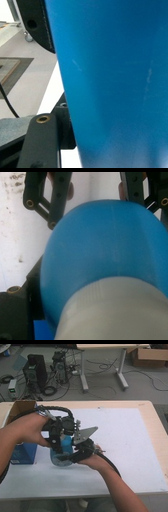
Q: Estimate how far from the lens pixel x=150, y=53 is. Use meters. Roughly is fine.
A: 0.04m
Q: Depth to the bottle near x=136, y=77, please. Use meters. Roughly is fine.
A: 0.04m
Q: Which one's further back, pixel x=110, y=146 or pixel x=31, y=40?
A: Pixel x=31, y=40
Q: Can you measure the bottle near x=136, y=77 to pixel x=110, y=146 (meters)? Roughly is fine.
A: 0.04m
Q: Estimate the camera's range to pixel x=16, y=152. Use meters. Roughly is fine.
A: 0.08m
